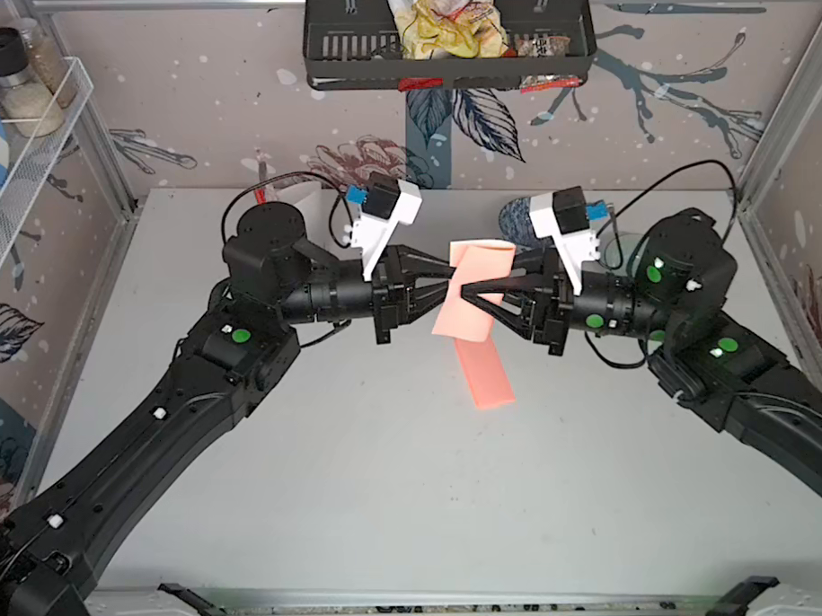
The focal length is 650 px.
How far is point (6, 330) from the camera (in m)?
0.941
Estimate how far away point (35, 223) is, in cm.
101.6
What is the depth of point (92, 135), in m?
1.130
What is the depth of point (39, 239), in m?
1.021
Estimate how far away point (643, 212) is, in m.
1.212
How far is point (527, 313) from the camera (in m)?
0.615
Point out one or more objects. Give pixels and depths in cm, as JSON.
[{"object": "black lid spice jar", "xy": [28, 109], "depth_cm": 84.2}]
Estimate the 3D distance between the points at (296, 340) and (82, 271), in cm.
74.5
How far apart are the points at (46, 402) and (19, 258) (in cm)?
23.4
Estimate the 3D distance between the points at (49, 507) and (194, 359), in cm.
14.8
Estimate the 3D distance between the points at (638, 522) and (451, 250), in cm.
51.1
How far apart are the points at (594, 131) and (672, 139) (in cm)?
14.9
